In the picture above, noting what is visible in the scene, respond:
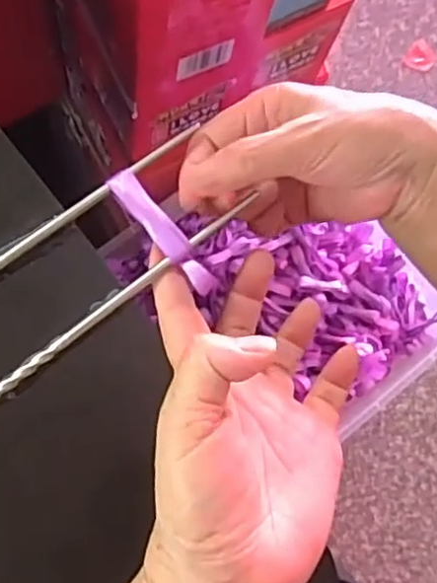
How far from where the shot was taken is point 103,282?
30.9 centimetres

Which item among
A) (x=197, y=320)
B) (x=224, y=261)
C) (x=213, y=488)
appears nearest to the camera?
(x=213, y=488)

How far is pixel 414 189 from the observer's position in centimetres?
32.5

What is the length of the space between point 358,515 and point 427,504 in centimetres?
11.4

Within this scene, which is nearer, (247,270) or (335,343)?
(247,270)

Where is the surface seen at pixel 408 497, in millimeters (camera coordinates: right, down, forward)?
(302, 330, 1074)

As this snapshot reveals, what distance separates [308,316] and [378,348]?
401mm

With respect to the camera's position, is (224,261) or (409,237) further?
(224,261)

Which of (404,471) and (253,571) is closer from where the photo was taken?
(253,571)

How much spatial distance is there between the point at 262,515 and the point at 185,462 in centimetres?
3.9

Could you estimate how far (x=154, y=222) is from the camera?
31.1 centimetres

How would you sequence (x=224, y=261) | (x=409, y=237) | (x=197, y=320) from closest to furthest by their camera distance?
(x=197, y=320) < (x=409, y=237) < (x=224, y=261)

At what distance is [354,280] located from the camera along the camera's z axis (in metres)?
0.72

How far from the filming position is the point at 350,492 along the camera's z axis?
106.0 centimetres

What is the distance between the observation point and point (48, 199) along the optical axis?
317mm

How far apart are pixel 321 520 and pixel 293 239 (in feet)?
1.52

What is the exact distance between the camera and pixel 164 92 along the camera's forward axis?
0.51 m

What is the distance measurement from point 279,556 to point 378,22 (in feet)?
4.16

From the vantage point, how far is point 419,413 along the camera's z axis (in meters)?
1.10

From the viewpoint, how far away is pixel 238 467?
243 millimetres

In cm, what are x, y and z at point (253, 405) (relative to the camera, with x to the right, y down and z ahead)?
(1.4, 4.9, 28.0)

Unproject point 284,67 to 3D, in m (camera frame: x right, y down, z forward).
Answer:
(0.060, -0.207, 0.622)

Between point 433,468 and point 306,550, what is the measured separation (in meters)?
0.91
